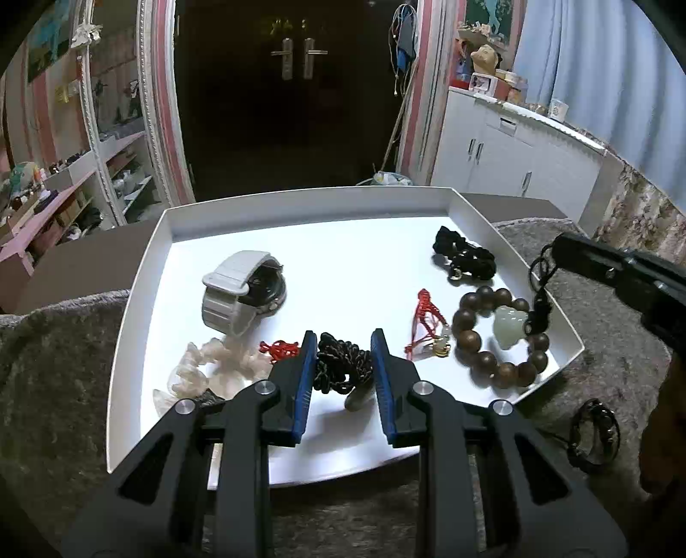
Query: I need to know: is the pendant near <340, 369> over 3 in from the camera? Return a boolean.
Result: True
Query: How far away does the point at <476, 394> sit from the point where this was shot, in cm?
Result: Estimated at 15.2 cm.
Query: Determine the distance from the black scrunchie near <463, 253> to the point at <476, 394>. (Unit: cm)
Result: Just about 13.0 cm.
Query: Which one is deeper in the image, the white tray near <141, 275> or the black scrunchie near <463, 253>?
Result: The black scrunchie, by depth.
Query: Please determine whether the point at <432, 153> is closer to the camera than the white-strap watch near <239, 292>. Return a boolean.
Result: False
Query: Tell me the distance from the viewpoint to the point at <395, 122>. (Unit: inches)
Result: 62.1 in or so.
